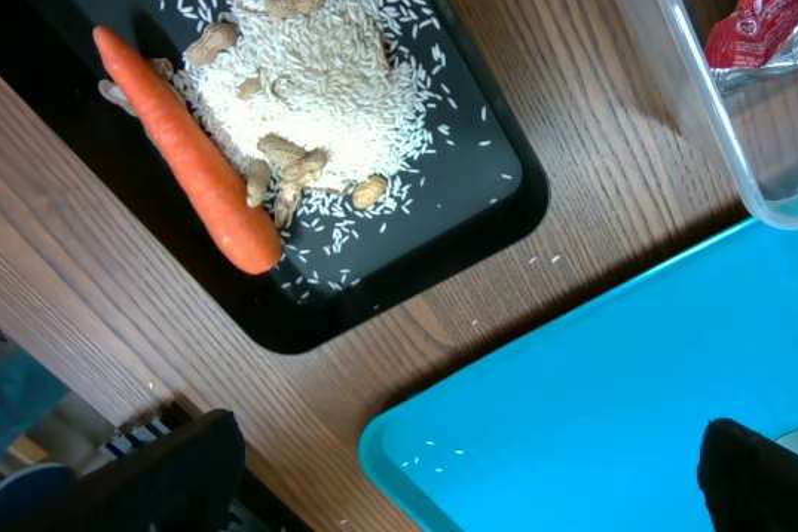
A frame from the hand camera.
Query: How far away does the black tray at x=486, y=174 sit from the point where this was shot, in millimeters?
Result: Somewhere near 269 mm.
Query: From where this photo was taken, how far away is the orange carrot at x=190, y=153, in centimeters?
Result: The depth is 24 cm.
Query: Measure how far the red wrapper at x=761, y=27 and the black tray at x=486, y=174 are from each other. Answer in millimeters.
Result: ~141 mm
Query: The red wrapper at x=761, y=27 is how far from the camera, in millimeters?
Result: 196 mm from the camera.
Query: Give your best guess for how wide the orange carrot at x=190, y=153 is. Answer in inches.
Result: 1 in, roughly.
